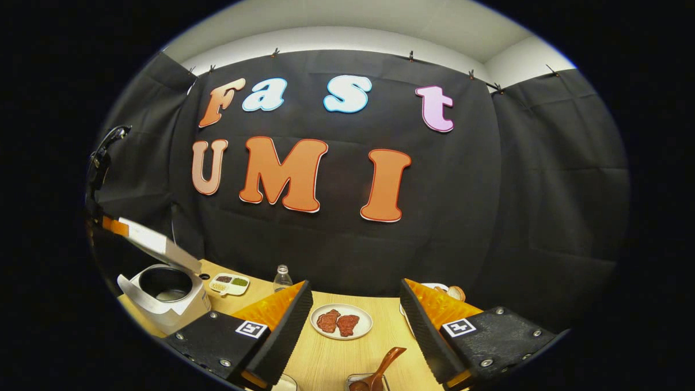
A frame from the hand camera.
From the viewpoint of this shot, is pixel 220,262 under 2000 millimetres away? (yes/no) yes
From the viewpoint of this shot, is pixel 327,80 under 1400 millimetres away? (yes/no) yes
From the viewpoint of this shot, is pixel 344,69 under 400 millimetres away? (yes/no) no
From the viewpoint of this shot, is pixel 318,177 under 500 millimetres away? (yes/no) no
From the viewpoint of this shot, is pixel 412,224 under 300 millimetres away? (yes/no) no
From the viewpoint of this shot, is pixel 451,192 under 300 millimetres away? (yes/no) no
